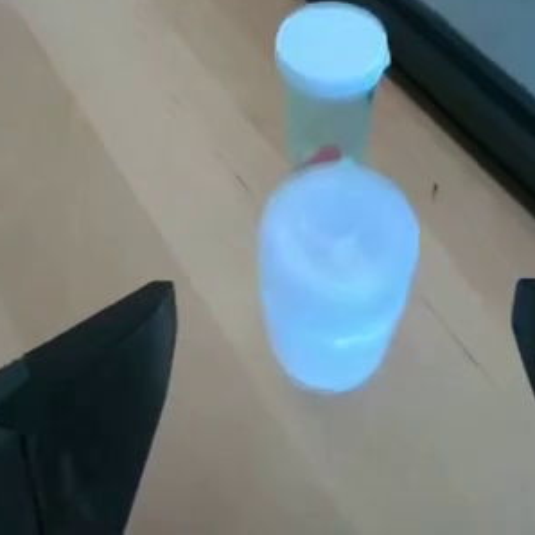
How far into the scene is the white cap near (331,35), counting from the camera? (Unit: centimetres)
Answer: Approximately 13.8 cm.
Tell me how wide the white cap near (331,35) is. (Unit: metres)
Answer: Approximately 0.026 m.
